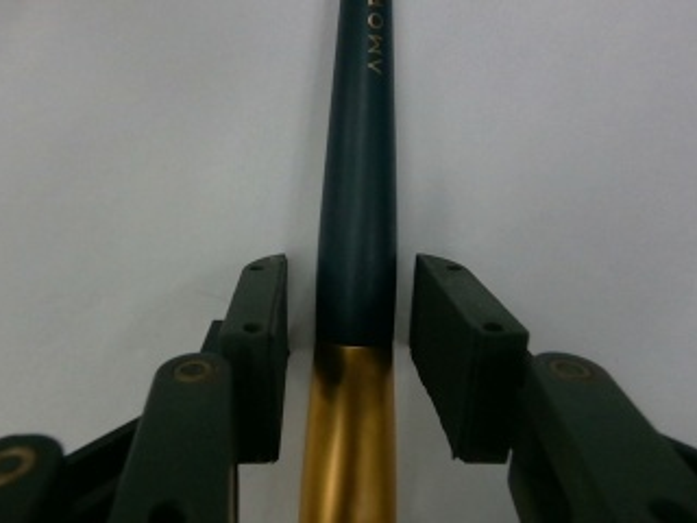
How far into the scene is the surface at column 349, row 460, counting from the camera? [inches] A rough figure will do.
3 in
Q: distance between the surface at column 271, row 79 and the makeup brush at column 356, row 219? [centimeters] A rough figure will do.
4 cm
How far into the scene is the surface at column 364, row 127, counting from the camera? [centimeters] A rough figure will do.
9 cm
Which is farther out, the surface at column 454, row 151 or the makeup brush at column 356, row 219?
The surface at column 454, row 151
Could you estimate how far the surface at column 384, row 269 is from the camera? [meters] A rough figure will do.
0.09 m
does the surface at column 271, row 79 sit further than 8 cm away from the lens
Yes
